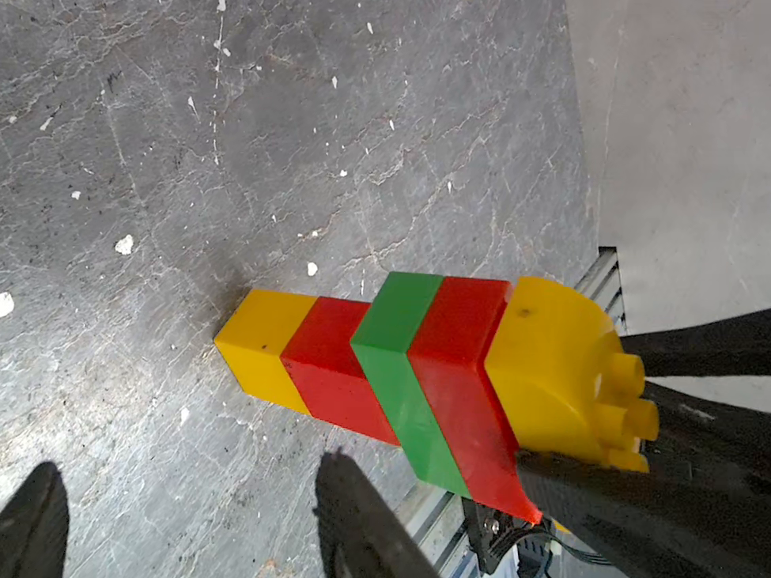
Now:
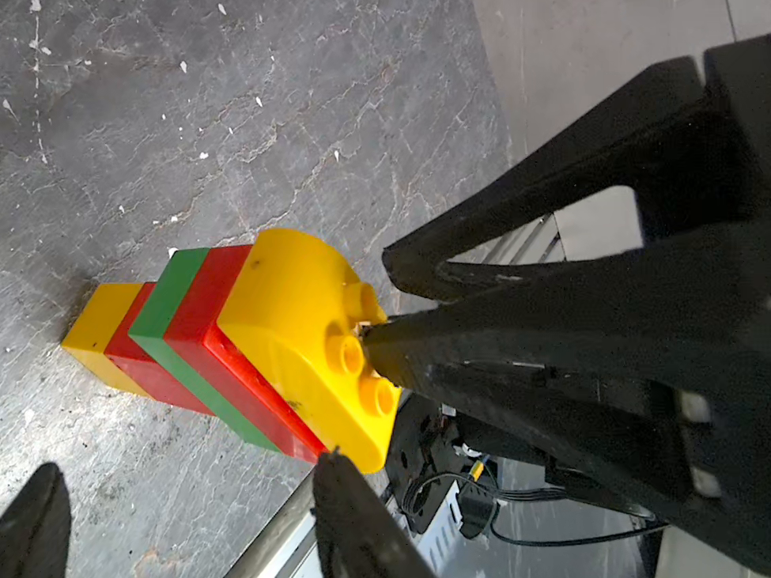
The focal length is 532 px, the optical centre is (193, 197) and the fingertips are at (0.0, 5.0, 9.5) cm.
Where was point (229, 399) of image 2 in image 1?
[445, 430]
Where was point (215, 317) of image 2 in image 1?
[480, 355]
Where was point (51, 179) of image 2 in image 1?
[220, 181]
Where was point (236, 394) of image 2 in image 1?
[466, 431]
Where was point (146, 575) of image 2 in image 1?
out of view
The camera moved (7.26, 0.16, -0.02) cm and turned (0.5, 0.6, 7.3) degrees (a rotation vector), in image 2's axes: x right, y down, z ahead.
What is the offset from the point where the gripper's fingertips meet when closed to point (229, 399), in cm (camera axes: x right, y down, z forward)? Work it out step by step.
Same point in image 1: (445, 430)
Lens distortion: small
With the camera's turn undone = (445, 430) rotated by (-0.5, -0.6, -7.3) degrees = (467, 401)
Shift in x = 467 − 229 = 238 px
Pixels from centre = 467 − 193 = 274 px
Depth = (focal length × move right − pixels from centre × move ahead) / shift = (532 × 7.26 − 274 × (-0.02)) / 238 = (3862.32 − (-5.48)) / 238 = 3867.8 / 238 = 16.3 cm
Right of the camera ≈ 1.1 cm
Down from the camera ≈ 5.8 cm
Offset = (right, down, depth) − fingertips = (1.1, 5.8, 16.3) − (0.0, 5.0, 9.5) = (1.1, 0.8, 6.8) cm
Between the fingers? no
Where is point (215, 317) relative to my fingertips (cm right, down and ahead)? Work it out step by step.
Same point in image 1: (480, 355)
Lens distortion: small
With the camera's turn undone = (480, 355) rotated by (-0.5, -0.6, -7.3) degrees = (491, 322)
Shift in x = 491 − 215 = 276 px
Pixels from centre = 491 − 193 = 298 px
Depth = (focal length × move right − pixels from centre × move ahead) / shift = (532 × 7.26 − 298 × (-0.02)) / 276 = (3862.32 − (-5.96)) / 276 = 3868.28 / 276 = 14.0 cm
Right of the camera ≈ 0.6 cm
Down from the camera ≈ 3.0 cm
Offset = (right, down, depth) − fingertips = (0.6, 3.0, 14.0) − (0.0, 5.0, 9.5) = (0.6, -2.0, 4.5) cm
Between the fingers? no
